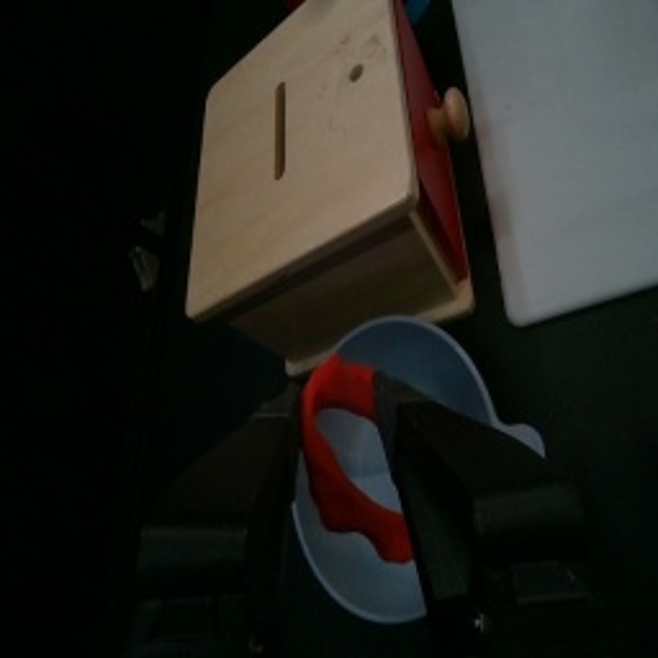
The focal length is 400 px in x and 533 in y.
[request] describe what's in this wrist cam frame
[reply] A dim view of black gripper jaws with a wavy red item between them over a blue-grey bowl, next to a wooden box with a slotted top and a flat white board.
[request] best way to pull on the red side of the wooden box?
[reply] Grip the round wooden knob
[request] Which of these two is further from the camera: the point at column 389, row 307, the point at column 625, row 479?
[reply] point at column 389, row 307
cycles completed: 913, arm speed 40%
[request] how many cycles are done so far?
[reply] 913 cycles
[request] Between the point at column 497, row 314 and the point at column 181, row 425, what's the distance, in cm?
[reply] 31.7
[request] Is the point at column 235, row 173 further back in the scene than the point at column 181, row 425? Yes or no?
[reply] No.
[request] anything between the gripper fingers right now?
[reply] Yes, a wavy, soft-looking red strip
